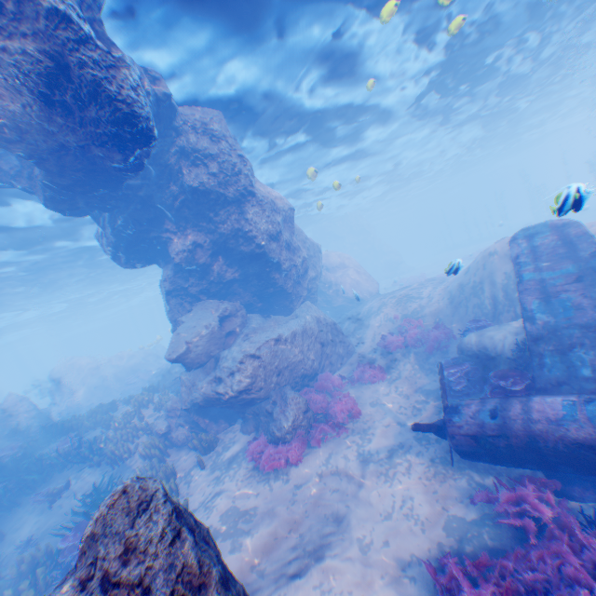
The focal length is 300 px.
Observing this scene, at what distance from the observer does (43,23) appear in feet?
16.6

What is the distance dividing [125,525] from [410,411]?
9.36 meters

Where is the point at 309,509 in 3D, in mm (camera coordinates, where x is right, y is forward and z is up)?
(290, 7426, -5279)

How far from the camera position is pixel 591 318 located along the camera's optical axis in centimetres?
726

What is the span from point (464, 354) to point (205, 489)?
969 centimetres

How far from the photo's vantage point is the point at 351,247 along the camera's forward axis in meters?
50.8

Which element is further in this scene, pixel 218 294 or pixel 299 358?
pixel 218 294

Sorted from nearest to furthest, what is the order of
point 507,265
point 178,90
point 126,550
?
point 126,550, point 178,90, point 507,265

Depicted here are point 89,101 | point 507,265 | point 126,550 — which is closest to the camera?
point 126,550

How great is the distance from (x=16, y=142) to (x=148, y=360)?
81.4ft

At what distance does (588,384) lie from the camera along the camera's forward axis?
664 centimetres

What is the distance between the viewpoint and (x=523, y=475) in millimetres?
6262

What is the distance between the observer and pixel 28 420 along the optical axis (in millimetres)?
20188

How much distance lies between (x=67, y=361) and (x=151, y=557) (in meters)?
34.8

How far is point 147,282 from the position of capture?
47.0 metres

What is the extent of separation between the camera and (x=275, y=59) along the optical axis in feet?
35.4

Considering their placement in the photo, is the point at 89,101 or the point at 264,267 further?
the point at 264,267

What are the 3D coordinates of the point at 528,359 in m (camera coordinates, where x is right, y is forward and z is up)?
(6.01, 7.77, -1.61)

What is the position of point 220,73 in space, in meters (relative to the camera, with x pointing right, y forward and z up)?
(-2.73, 10.48, 7.91)

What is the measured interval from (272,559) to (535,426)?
6.03 meters

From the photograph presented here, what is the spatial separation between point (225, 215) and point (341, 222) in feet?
137

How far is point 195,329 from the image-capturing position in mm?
12266

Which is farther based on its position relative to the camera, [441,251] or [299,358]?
[441,251]
